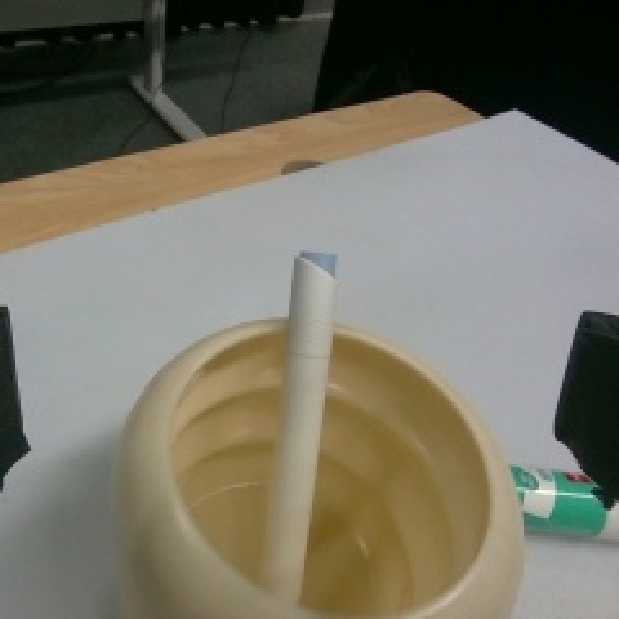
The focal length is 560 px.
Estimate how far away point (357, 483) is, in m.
0.20
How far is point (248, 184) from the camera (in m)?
0.43
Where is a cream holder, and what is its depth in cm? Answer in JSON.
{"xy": [447, 517], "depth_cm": 15.8}
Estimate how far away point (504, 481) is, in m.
0.14
